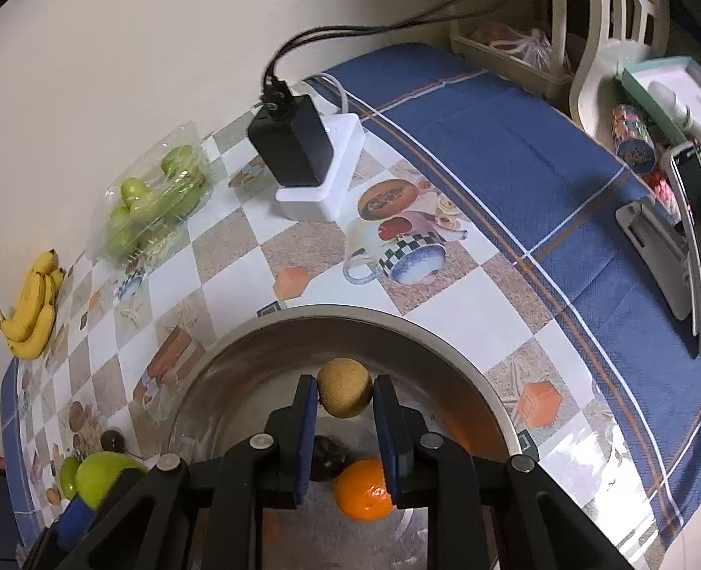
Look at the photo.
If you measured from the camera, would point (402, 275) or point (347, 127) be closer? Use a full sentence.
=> Looking at point (402, 275) and point (347, 127), what sits nearer the lens is point (402, 275).
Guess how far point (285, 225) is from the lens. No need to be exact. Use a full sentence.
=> The camera sees point (285, 225) at a depth of 265 mm.
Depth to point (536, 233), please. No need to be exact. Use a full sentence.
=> From the viewpoint of this photo, point (536, 233) is 203 mm away.
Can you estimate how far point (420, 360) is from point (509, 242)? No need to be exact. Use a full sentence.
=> The distance separating point (509, 242) and point (420, 360) is roughly 118 mm.
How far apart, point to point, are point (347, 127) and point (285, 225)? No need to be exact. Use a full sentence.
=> A straight line from point (347, 127) to point (285, 225) would be 109 mm long.
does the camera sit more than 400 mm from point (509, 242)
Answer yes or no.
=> No.
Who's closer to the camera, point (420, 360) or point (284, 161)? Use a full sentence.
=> For point (420, 360) versus point (284, 161), closer to the camera is point (420, 360).
